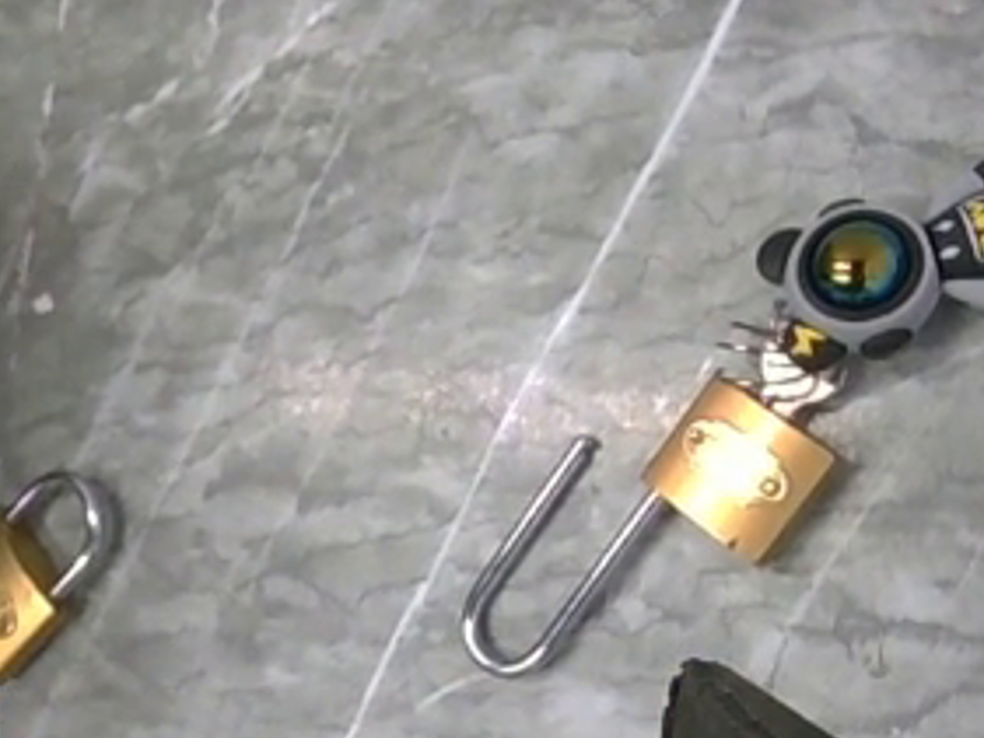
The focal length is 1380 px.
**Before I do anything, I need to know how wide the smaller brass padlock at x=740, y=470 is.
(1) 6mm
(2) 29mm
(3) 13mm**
2

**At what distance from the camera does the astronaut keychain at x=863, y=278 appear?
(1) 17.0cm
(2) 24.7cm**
2

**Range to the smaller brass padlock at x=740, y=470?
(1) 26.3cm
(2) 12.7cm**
1

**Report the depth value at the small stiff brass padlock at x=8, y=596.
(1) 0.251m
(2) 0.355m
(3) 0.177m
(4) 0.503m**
2

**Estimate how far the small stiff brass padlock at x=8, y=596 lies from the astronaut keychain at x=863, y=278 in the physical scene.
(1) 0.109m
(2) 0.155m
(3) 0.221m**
3

